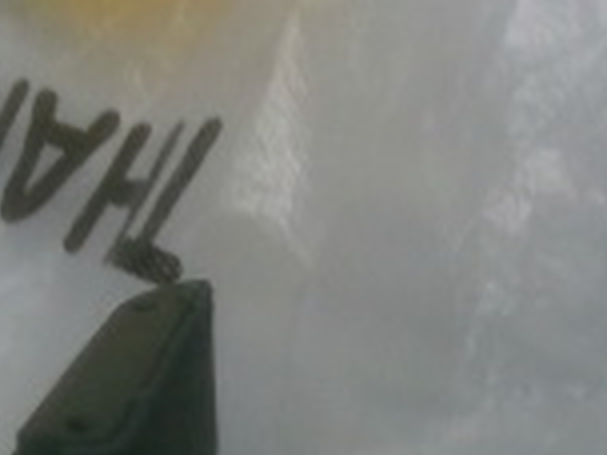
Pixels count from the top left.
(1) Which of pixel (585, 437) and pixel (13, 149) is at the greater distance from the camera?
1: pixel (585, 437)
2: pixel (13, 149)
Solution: 2
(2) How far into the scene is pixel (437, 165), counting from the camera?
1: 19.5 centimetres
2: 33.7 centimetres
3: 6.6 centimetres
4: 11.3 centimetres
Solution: 1
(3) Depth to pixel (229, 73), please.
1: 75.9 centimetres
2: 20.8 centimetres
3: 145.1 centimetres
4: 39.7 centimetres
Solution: 2
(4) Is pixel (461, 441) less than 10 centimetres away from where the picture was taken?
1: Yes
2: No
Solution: 2
